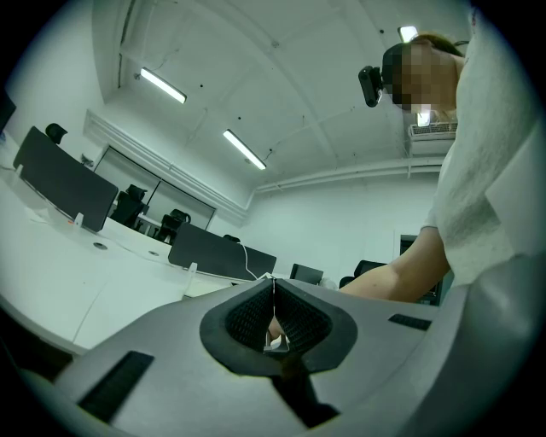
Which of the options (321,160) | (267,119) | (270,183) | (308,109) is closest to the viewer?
(308,109)

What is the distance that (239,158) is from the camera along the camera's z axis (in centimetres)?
344.9

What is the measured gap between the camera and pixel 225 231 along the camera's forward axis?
149.47 inches

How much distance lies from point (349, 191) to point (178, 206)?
425.2 cm

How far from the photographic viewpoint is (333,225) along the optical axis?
232.9cm

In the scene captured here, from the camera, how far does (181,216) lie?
2193mm

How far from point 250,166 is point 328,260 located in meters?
3.201

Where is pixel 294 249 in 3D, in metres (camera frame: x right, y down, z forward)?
(0.462, 0.664, 2.620)

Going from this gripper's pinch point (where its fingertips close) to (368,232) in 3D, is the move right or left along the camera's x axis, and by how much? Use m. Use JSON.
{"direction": "right", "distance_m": 1.589}

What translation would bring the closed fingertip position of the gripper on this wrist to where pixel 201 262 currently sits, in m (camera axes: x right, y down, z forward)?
(-0.420, 0.208, 0.567)

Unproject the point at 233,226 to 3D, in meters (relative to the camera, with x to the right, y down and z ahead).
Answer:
(-1.242, 0.279, 3.987)

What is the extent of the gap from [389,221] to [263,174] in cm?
338.7

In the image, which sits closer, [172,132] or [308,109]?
[308,109]

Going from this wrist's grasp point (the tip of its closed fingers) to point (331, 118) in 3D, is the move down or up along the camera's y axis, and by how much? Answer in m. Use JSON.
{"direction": "up", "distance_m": 1.852}

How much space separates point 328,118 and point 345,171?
1040mm

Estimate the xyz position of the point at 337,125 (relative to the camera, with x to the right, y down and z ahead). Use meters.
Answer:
(1.210, -1.718, 1.961)

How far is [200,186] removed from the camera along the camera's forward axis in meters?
3.064

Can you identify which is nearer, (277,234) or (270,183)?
(277,234)

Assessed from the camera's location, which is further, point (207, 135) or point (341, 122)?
point (207, 135)

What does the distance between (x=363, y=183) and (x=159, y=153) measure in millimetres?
4620

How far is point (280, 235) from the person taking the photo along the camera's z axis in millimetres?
3034

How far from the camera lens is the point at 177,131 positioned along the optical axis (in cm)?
250.6

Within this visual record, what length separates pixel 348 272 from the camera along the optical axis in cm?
180.2

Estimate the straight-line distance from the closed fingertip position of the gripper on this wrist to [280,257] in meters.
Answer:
2.767

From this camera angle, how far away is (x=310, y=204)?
289.6 cm

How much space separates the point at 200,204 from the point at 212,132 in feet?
6.666

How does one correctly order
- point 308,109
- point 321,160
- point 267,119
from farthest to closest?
point 321,160, point 267,119, point 308,109
